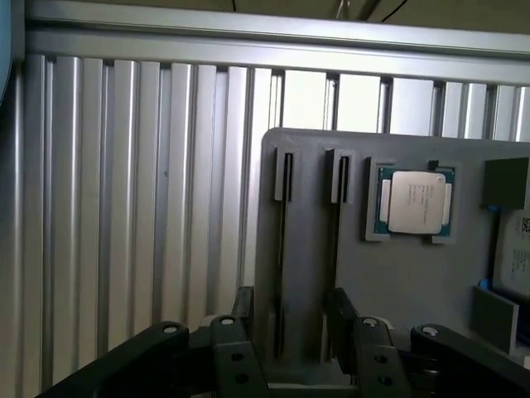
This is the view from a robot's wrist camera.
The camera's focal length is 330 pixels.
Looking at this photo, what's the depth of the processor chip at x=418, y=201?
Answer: 22.1 centimetres
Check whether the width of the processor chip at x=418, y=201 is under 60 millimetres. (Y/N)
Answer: Y
